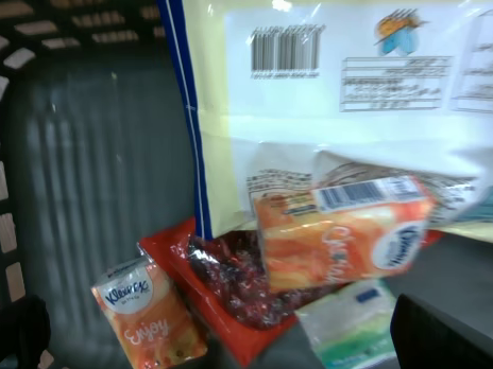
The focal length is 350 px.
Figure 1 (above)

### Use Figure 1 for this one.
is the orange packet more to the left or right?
Right.

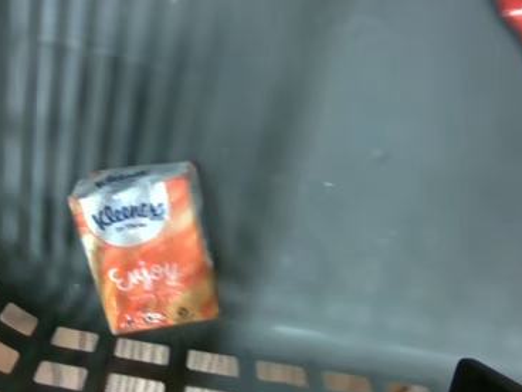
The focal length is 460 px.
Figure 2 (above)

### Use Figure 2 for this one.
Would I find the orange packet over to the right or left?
Left.

